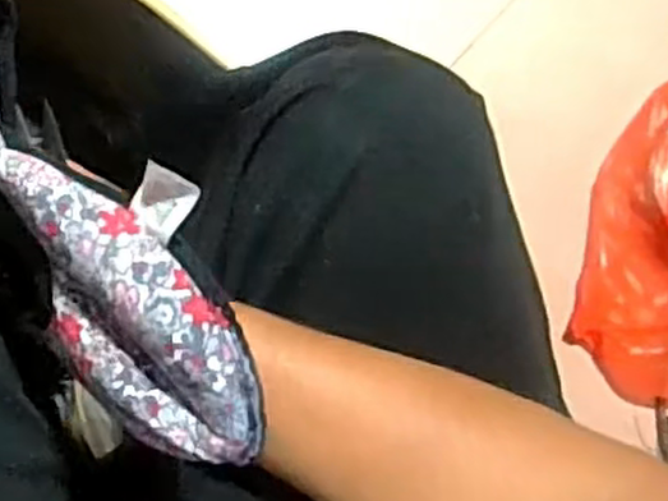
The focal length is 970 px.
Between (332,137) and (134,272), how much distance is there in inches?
6.26

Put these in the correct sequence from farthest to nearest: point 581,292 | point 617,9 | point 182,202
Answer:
point 617,9, point 581,292, point 182,202

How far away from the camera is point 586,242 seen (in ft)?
2.988

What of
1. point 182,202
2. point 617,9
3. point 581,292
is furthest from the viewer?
point 617,9

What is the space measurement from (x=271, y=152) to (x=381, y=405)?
0.439 feet

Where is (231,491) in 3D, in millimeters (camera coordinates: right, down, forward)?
(-49, 116, 466)

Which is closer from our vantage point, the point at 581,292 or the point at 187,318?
the point at 187,318

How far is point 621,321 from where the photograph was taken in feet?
2.907

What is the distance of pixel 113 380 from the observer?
35.3 centimetres

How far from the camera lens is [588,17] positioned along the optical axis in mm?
977

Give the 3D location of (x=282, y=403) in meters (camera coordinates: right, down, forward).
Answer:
(-0.023, 0.066, 0.424)

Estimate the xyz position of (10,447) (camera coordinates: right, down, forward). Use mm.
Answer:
(-143, 88, 423)

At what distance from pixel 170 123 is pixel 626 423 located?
1.701ft

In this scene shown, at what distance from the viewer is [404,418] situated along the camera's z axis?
417mm

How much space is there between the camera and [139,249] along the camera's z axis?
32.8 cm

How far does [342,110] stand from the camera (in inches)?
17.93

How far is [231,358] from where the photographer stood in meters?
0.334

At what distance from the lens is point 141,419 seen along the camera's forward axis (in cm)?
35.3

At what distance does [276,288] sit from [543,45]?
572mm

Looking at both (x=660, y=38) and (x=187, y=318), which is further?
(x=660, y=38)

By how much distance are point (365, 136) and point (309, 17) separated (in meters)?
0.580

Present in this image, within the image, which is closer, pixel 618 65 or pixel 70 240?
pixel 70 240

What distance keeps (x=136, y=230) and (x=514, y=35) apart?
27.18 inches
